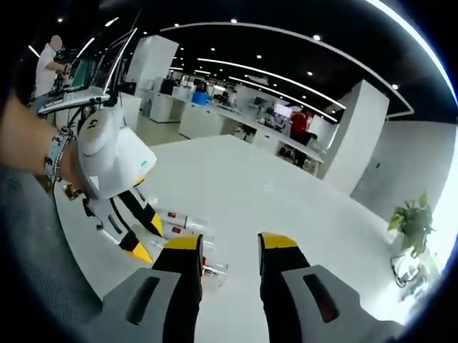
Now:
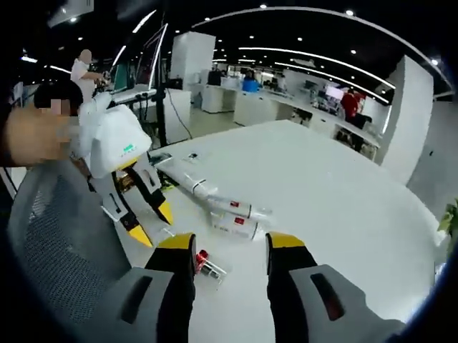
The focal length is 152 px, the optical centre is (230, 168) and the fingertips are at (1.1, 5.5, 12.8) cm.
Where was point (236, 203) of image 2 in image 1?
[173, 214]
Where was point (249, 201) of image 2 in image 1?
[186, 213]
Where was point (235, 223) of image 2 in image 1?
[173, 232]
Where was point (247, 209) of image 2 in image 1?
[183, 220]
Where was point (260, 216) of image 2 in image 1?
[196, 226]
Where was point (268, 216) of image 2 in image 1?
[205, 227]
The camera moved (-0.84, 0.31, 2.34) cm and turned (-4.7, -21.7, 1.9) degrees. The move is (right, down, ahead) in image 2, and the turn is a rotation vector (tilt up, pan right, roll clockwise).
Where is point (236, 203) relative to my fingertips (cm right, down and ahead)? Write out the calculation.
Same point in image 1: (173, 214)
Lens distortion: small
Without the rotation = (173, 214) rotated by (4.7, 21.7, -1.9) degrees = (235, 199)
Shift in y = 199 − 203 = -4 px, too small to triangulate
Depth by eye ≈ 26.5 cm
Right of the camera = (x − centre x) × depth ÷ focal length = (236 − 230) × 26.5 ÷ 152 = 1.0 cm
Down from the camera = (y − centre y) × depth ÷ focal length = (203 − 168) × 26.5 ÷ 152 = 6.1 cm
From the fingertips = (right, down, depth) − fingertips = (1.0, 6.1, 26.5) − (1.1, 5.5, 12.8) = (-0.1, 0.6, 13.7) cm
Would closing now pinch that exact spot? no
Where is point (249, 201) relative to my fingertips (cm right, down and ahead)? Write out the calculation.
Same point in image 1: (186, 213)
Lens distortion: small
Without the rotation = (186, 213) rotated by (4.7, 21.7, -1.9) degrees = (246, 199)
Shift in x = 246 − 249 = -3 px, too small to triangulate
Depth by eye ≈ 31.1 cm
Right of the camera ≈ 4.0 cm
Down from the camera ≈ 6.9 cm
From the fingertips = (right, down, depth) − fingertips = (4.0, 6.9, 31.1) − (1.1, 5.5, 12.8) = (2.9, 1.4, 18.3) cm
Would closing now pinch that exact spot? no
